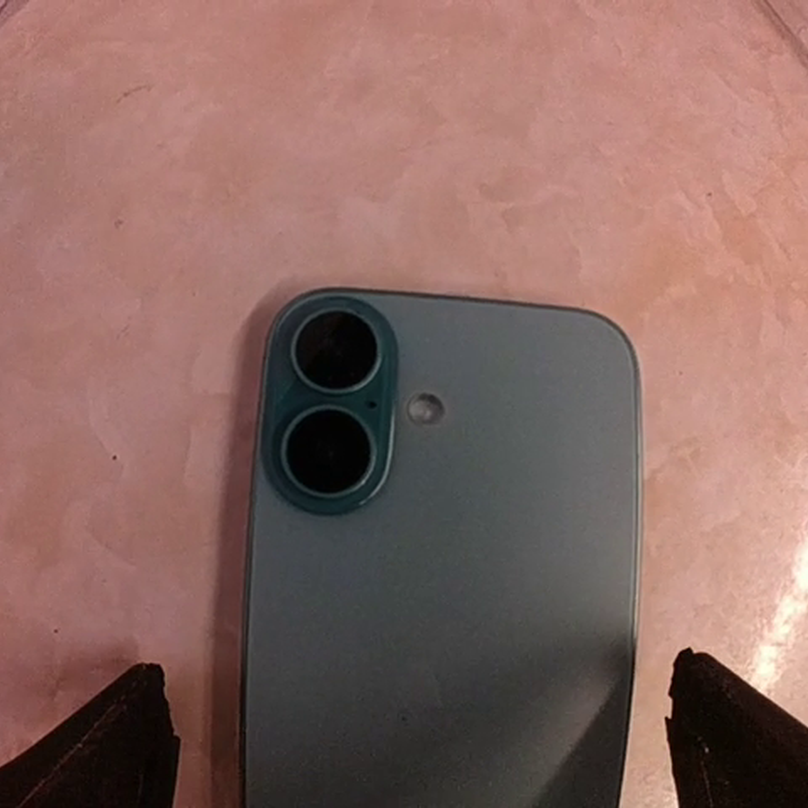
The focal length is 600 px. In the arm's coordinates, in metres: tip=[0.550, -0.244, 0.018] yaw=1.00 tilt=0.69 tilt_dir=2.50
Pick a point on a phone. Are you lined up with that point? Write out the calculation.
Phone: pixel (441, 579)
Where the gripper would land, going straight down: (420, 699)
Offset right in the image ≈ 0.004 m
Offset up in the image ≈ 0.022 m
Image right, in the arm's axes = (cos(yaw), sin(yaw)) = (cos(1.00), sin(1.00)) = (0.540, 0.841)
Image up, in the arm's axes = (-sin(yaw), cos(yaw)) = (-0.841, 0.540)
Move = offset right × image right + offset up × image up = 0.004 × (0.540, 0.841) + 0.022 × (-0.841, 0.540) = (-0.016, 0.015) m
Goal = tip + move = (0.550, -0.244) + (-0.016, 0.015) = (0.534, -0.229) m
Distance to move = √((-0.016)² + 0.015²) = 0.022 m
Lined up (within 0.02 m)? 0.022 ≥ 0.02, so no
